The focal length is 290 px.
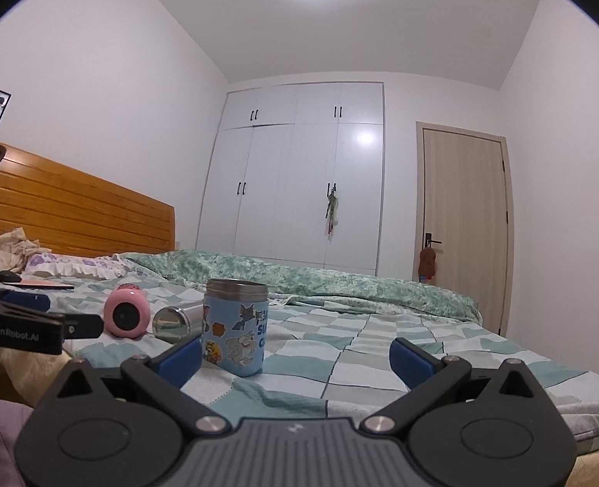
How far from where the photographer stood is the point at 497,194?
80.62 inches

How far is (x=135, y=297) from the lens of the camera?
1.260 feet

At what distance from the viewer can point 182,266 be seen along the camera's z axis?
139.1 centimetres

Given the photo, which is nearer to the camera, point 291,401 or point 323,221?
point 291,401

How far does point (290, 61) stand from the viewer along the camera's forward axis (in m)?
2.558

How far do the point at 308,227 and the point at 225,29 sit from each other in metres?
2.092

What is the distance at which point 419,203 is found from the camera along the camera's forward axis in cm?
222.1

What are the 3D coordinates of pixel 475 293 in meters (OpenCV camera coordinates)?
(1.432, 0.369, 1.993)

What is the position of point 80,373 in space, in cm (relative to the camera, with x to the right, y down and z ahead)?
(-6.8, 3.8, 6.3)

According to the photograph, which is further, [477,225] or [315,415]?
[477,225]

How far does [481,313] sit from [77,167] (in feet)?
10.160

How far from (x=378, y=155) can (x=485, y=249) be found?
1.218 meters

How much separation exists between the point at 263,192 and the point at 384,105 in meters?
1.421

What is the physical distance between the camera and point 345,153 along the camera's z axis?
2.443m

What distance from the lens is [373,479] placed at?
0.036 m

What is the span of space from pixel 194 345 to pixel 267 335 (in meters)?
0.411

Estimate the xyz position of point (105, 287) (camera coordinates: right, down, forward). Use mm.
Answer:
(-665, 134, 815)

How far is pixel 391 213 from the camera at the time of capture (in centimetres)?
226.7

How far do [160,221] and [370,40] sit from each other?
95.87 inches

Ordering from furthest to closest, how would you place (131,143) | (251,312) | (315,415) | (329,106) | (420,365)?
(329,106)
(131,143)
(251,312)
(315,415)
(420,365)

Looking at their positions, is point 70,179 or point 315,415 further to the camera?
point 70,179

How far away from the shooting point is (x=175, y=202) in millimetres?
2359

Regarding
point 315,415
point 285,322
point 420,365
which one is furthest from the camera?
point 285,322
